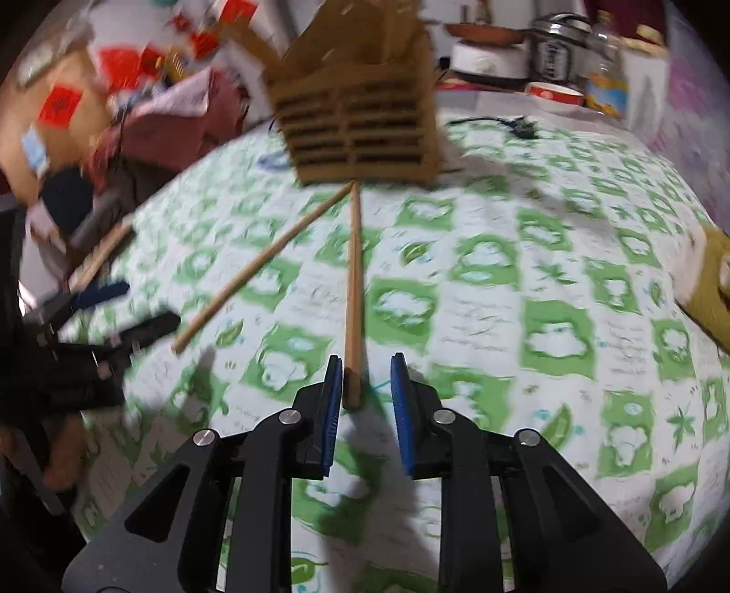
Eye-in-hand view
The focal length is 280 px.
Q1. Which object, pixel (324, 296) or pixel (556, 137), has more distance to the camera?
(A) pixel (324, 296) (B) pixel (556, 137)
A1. B

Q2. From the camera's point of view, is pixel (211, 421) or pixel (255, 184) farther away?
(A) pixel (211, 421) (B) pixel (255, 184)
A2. B

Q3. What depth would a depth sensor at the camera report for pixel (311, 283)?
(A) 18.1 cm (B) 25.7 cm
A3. A

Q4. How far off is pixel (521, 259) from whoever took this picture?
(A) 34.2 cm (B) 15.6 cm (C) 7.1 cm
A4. B

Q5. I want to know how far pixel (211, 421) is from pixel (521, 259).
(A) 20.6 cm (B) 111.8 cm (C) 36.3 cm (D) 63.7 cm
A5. A

